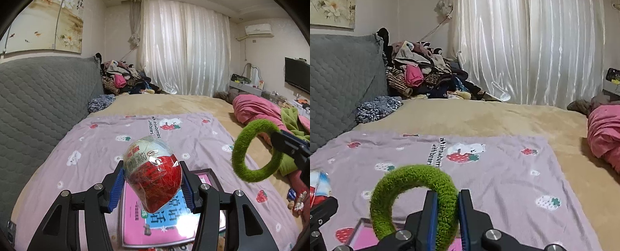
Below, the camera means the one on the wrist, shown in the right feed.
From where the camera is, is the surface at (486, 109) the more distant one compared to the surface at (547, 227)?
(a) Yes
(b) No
(a) Yes

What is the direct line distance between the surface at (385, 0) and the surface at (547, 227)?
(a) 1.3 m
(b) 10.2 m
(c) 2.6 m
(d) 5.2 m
(c) 2.6 m

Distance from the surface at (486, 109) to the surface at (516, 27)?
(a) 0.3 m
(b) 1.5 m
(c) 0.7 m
(b) 1.5 m

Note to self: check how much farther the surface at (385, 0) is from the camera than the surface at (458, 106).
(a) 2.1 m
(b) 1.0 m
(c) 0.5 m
(c) 0.5 m

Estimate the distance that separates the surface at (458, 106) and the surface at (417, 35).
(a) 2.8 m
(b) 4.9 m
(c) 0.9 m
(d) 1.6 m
(d) 1.6 m

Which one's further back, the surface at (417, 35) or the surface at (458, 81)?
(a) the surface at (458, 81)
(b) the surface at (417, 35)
(b) the surface at (417, 35)

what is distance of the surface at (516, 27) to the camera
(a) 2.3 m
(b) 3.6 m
(a) 2.3 m

